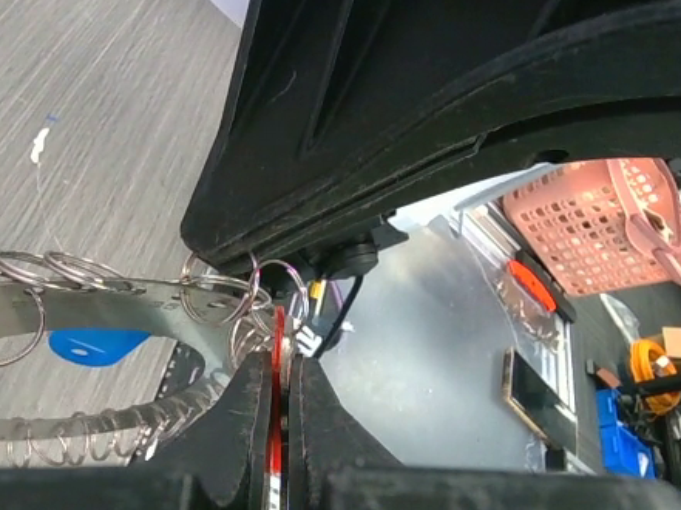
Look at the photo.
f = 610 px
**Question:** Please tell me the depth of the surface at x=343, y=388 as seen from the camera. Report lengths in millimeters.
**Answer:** 539 millimeters

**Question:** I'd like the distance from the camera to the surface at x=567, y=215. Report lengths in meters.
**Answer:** 0.894 meters

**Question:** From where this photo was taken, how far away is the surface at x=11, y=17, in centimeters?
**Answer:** 43.5 centimeters

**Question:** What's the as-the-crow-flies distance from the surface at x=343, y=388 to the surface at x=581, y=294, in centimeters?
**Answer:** 60.1 centimeters

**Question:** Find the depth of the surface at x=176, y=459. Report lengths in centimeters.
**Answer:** 7.8 centimeters

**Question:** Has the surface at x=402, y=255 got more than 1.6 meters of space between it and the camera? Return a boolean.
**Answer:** false

